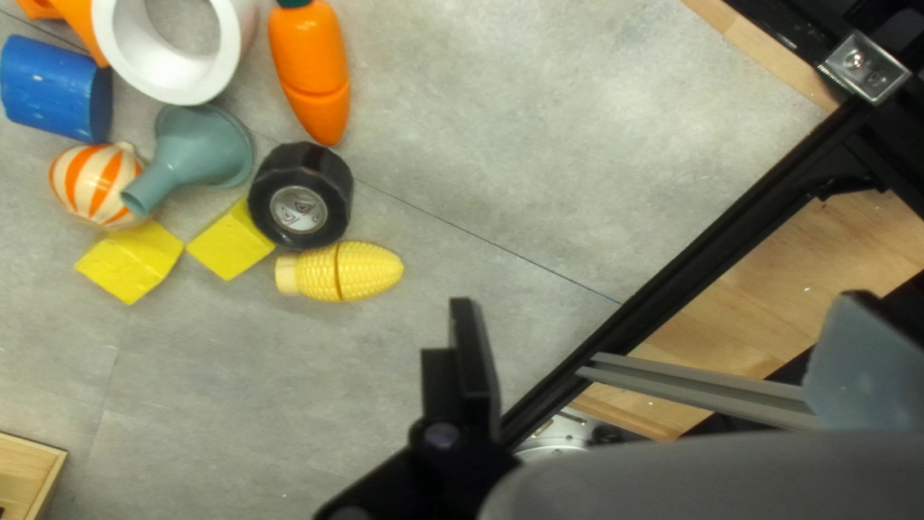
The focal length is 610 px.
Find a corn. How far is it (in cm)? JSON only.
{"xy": [343, 271], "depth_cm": 36.7}
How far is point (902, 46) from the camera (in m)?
0.294
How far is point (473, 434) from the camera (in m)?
0.106
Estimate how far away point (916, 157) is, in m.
0.281
